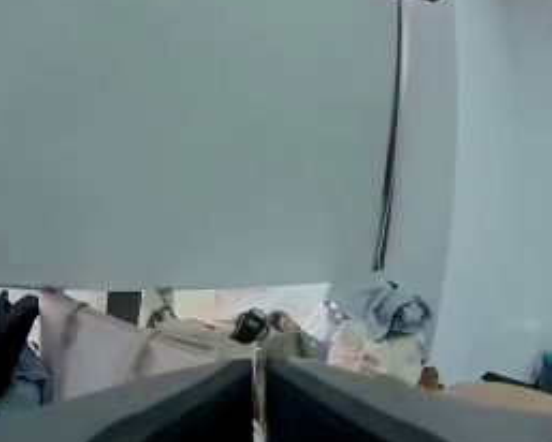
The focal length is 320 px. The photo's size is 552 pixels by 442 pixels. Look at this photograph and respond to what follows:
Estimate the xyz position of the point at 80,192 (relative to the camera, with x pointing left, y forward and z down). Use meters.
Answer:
(0.370, 0.546, -0.051)

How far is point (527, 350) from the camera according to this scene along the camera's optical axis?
153.7cm

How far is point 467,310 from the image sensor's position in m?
1.249

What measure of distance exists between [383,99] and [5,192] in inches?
46.95

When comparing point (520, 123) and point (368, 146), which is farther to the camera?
point (520, 123)

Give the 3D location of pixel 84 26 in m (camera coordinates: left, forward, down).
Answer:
(0.369, 0.498, -0.375)

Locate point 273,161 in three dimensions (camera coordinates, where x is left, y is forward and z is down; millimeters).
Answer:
(5, 836, -156)

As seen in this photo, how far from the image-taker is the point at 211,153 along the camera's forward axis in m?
0.716

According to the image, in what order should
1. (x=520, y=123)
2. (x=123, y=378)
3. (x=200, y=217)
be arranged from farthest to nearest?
(x=520, y=123) > (x=200, y=217) > (x=123, y=378)

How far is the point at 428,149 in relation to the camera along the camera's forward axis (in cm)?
111.4

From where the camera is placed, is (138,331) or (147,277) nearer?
(138,331)

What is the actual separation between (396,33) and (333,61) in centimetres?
48.1

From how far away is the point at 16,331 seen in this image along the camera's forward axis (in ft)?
1.454

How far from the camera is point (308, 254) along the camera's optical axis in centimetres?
96.4

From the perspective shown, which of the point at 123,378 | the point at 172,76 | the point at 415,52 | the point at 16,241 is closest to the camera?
the point at 123,378

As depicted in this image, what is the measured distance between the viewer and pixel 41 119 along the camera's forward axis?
18.94 inches

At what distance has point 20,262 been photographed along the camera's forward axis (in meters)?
0.488

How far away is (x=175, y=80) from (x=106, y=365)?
0.570 meters

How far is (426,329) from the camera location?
40.83 inches

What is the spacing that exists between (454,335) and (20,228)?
4.723ft

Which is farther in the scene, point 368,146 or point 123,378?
point 368,146

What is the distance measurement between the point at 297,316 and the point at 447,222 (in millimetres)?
601

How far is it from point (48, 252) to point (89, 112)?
277 mm
